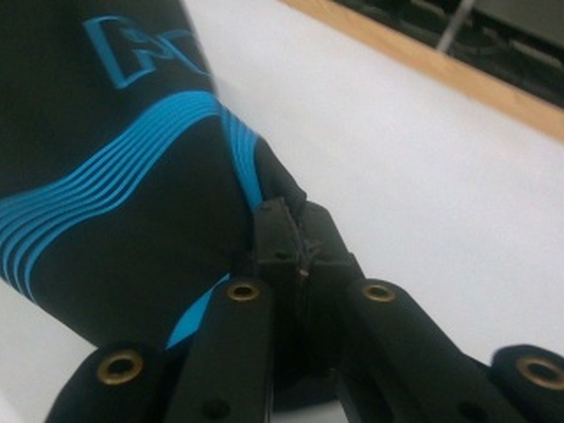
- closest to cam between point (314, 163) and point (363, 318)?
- Point (363, 318).
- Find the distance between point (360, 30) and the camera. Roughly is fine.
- Approx. 442 mm.
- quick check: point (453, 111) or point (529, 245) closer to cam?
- Point (529, 245).
